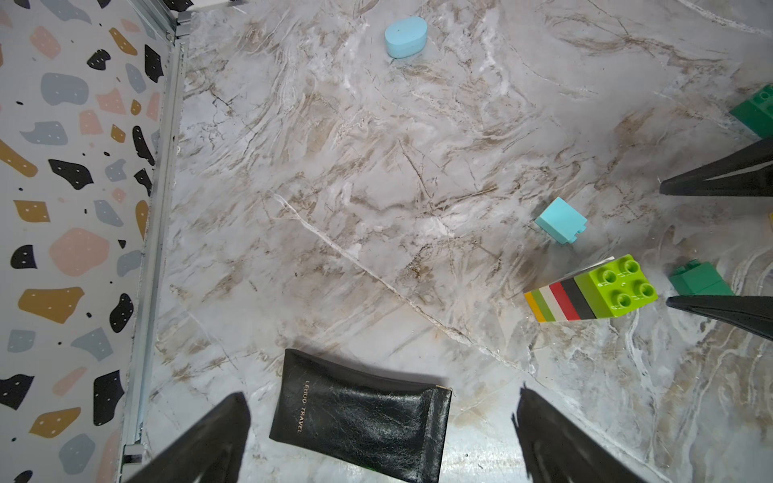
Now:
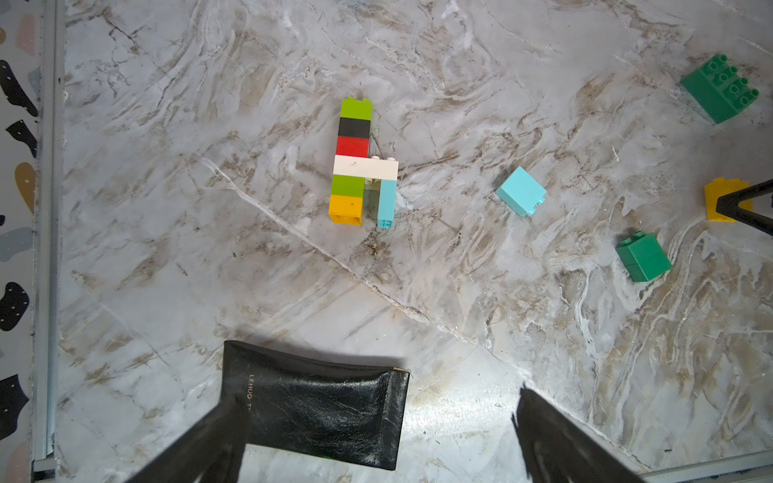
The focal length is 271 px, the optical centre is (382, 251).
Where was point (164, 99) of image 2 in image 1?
[248, 149]
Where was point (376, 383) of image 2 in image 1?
[419, 398]
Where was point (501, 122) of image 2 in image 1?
[539, 157]
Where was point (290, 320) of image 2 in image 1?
[340, 334]
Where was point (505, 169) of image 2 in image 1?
[544, 200]
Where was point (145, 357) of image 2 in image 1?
[219, 360]
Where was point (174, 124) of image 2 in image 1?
[254, 168]
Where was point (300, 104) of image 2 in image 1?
[356, 148]
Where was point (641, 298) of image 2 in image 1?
[703, 331]
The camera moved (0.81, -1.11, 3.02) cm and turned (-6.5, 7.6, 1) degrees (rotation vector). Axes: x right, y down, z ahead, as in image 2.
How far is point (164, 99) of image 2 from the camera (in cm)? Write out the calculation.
Match in image 1: (248, 149)
Lens distortion: small, but non-square pixels can throw off triangulation
Depth ~ 31.2 cm
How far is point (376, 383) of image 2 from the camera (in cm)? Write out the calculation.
Match in image 1: (419, 398)
Lens distortion: small, but non-square pixels can throw off triangulation
Depth ~ 25.6 cm
